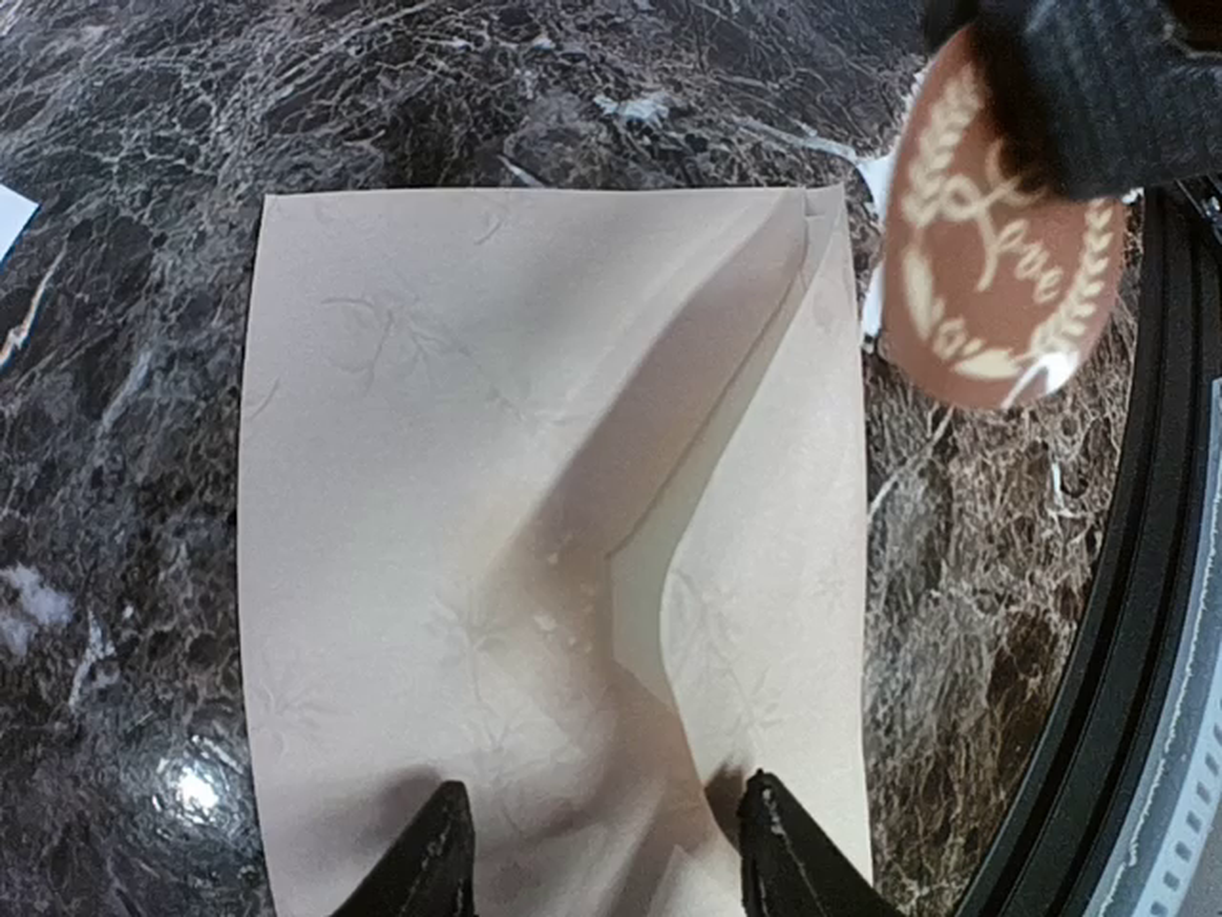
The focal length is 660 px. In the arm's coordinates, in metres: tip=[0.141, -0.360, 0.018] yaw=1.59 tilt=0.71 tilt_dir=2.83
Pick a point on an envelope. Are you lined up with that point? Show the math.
Envelope: at (554, 459)
Spot straight below the gripper: (596, 795)
Error right in the image ≈ -0.007 m
Error up in the image ≈ 0.057 m
Image right, in the arm's axes = (cos(yaw), sin(yaw)) = (cos(1.59), sin(1.59)) = (-0.019, 1.000)
Image up, in the arm's axes = (-sin(yaw), cos(yaw)) = (-1.000, -0.019)
Move = error right · image right + error up · image up = -0.007 · (-0.019, 1.000) + 0.057 · (-1.000, -0.019) = (-0.057, -0.008) m
Goal = tip + move = (0.141, -0.360) + (-0.057, -0.008) = (0.084, -0.368) m
Distance to move = √((-0.057)² + (-0.008)²) = 0.058 m
Lined up (within 0.02 m)? 0.058 ≥ 0.02, so no
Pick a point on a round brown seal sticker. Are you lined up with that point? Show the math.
Round brown seal sticker: at (999, 268)
Spot straight below the gripper: (596, 795)
Error right in the image ≈ 0.009 m
Error up in the image ≈ 0.053 m
Image right, in the arm's axes = (cos(yaw), sin(yaw)) = (cos(1.59), sin(1.59)) = (-0.019, 1.000)
Image up, in the arm's axes = (-sin(yaw), cos(yaw)) = (-1.000, -0.019)
Move = error right · image right + error up · image up = 0.009 · (-0.019, 1.000) + 0.053 · (-1.000, -0.019) = (-0.053, 0.008) m
Goal = tip + move = (0.141, -0.360) + (-0.053, 0.008) = (0.088, -0.352) m
Distance to move = √((-0.053)² + 0.008²) = 0.054 m
Lined up (within 0.02 m)? 0.054 ≥ 0.02, so no
